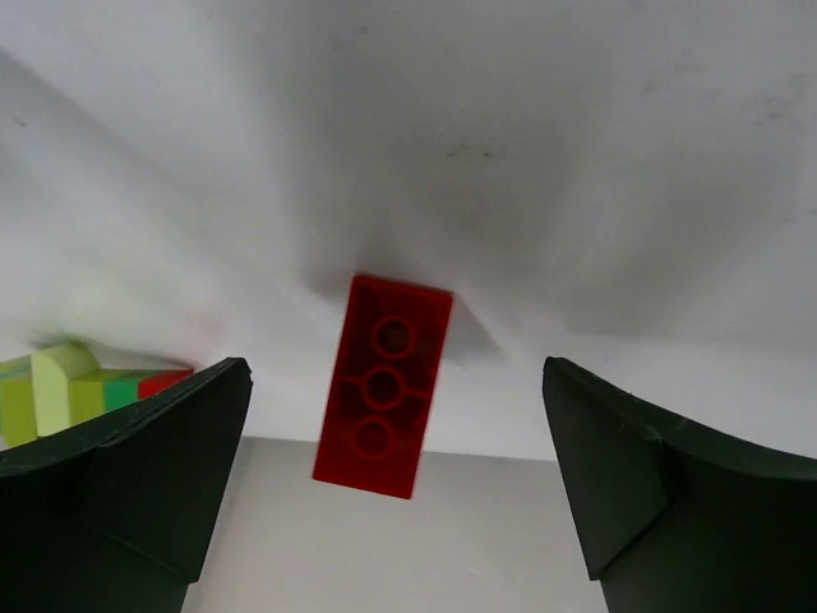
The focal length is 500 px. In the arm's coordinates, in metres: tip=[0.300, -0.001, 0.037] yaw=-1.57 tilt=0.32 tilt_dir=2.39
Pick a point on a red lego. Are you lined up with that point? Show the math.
Red lego: at (392, 337)
Spot straight below the gripper: (393, 366)
Error right in the image ~ -0.002 m
Error up in the image ~ 0.002 m
Image right, in the arm's axes = (cos(yaw), sin(yaw)) = (cos(-1.57), sin(-1.57)) = (0.001, -1.000)
Image up, in the arm's axes = (-sin(yaw), cos(yaw)) = (1.000, 0.001)
Move = error right * image right + error up * image up = -0.002 * (0.001, -1.000) + 0.002 * (1.000, 0.001) = (0.002, 0.002) m
New position = tip + move = (0.300, -0.001) + (0.002, 0.002) = (0.302, 0.001) m
Distance to move = sqrt(0.002**2 + 0.002**2) = 0.003 m
Lined up (within 0.02 m)? 0.003 < 0.02, so yes
